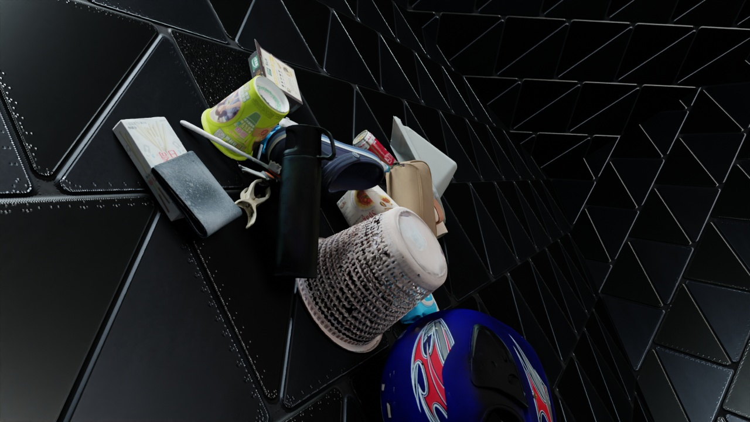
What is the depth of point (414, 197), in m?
1.19
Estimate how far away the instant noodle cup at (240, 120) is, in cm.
93.2
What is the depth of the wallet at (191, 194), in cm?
76.5
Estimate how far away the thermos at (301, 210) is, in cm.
85.6
